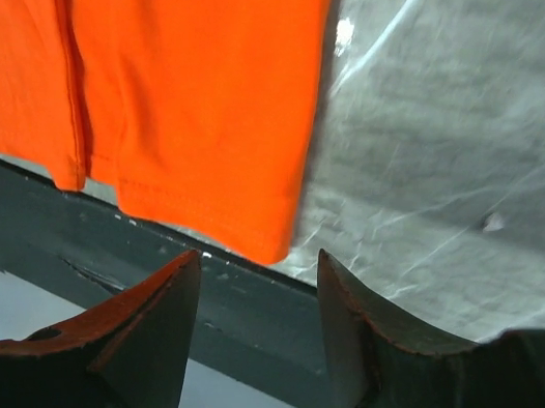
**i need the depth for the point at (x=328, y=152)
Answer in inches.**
About 6.8 inches

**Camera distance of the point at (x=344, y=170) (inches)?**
About 6.9 inches

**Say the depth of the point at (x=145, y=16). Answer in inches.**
About 6.5 inches

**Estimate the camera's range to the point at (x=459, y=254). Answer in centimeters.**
About 17.4 centimeters

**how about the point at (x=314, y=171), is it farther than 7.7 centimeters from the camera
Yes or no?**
Yes

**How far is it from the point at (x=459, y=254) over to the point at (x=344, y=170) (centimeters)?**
About 6.1 centimeters

